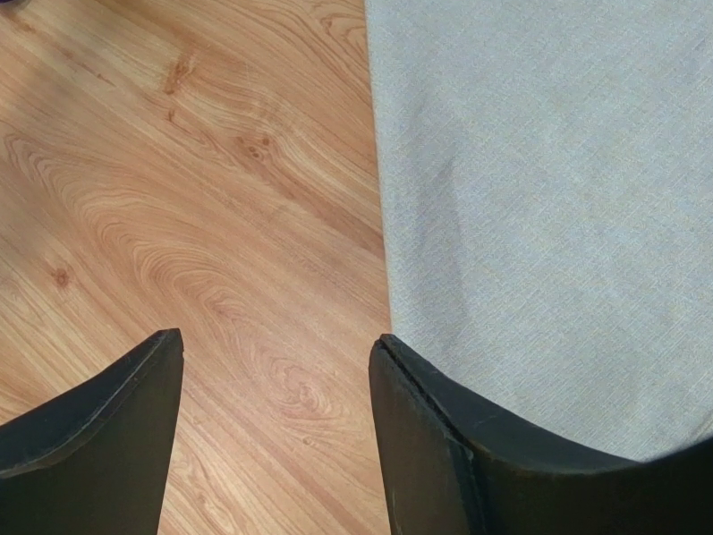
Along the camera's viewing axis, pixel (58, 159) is 0.415 m out.
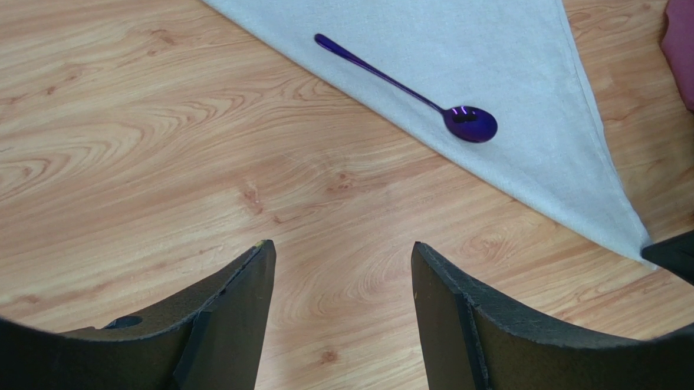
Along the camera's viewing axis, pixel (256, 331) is 0.117 m out.
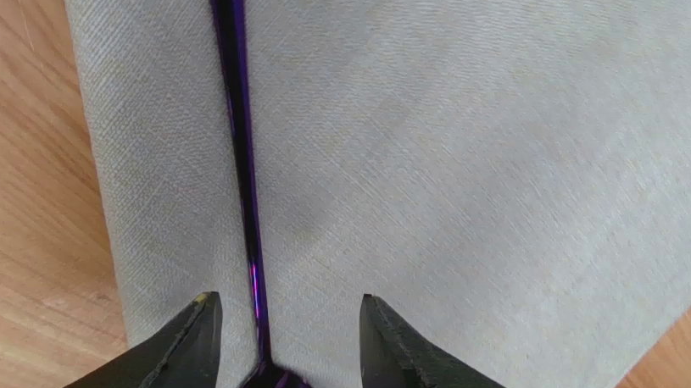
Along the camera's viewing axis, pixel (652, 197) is 0.245 m out.
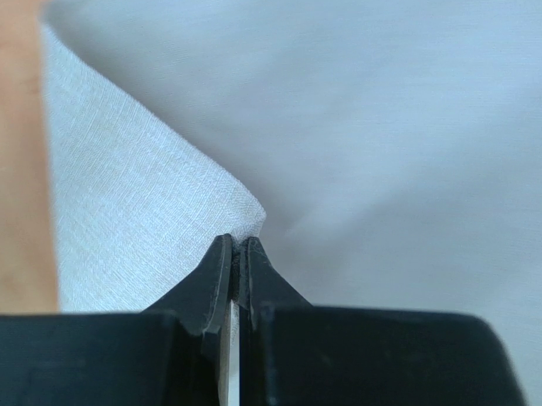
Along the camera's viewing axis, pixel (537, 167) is 0.183 m out.
